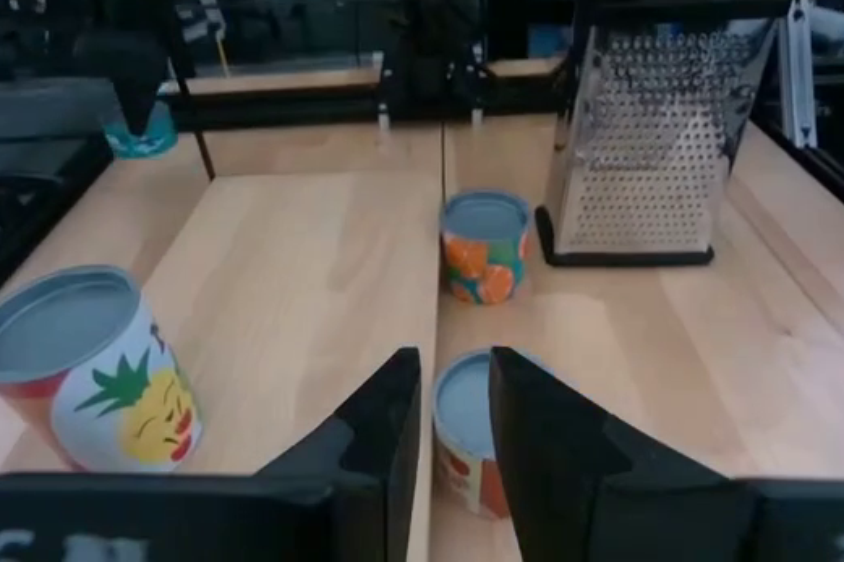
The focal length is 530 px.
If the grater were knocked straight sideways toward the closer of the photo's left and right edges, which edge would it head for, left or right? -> right
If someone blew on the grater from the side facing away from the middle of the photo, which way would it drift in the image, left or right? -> left
